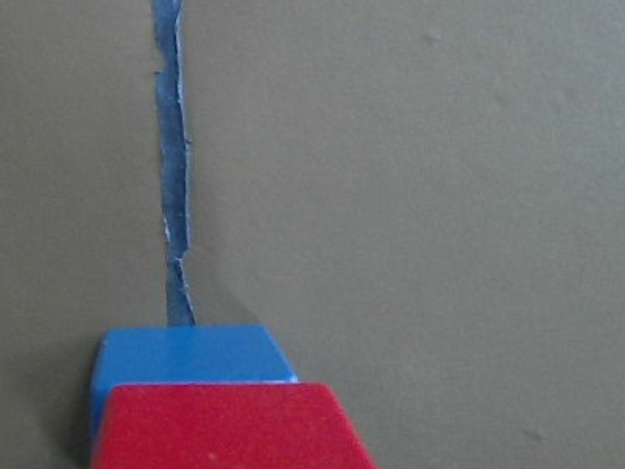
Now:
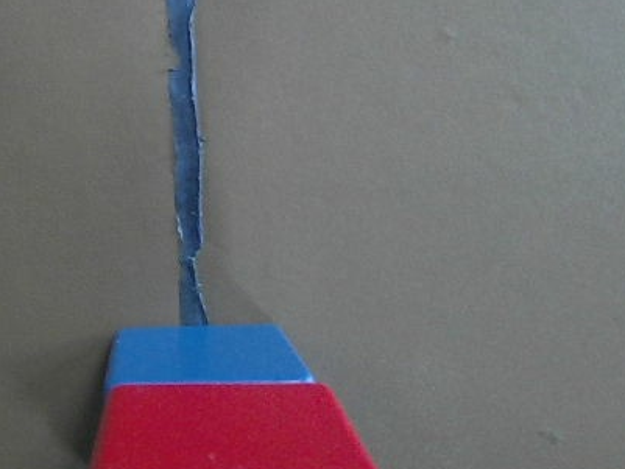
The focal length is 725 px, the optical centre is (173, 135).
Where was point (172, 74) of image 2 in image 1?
[158, 76]
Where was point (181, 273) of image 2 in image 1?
[168, 274]
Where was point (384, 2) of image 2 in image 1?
[368, 5]
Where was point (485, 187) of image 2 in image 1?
[469, 188]
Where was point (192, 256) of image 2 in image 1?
[179, 257]
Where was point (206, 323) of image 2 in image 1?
[193, 323]
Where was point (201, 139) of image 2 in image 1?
[188, 141]
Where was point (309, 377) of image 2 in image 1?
[295, 378]
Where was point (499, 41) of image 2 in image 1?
[482, 43]
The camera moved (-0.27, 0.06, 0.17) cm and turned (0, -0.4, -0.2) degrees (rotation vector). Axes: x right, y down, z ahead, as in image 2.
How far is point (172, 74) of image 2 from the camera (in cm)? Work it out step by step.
Same point in image 1: (158, 76)
Lens distortion: small
Without the rotation = (158, 76) rotated by (0, 0.4, 0.2) degrees = (163, 76)
Disparity in x = 163 - 172 = -9 px, too small to triangulate
Depth by eye ≈ 21.9 cm
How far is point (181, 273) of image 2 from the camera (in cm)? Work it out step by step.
Same point in image 1: (168, 274)
Lens distortion: small
Without the rotation = (168, 274) rotated by (0, 0.4, 0.2) degrees = (173, 274)
Disparity in x = 173 - 181 = -8 px, too small to triangulate
Depth by eye ≈ 21.9 cm
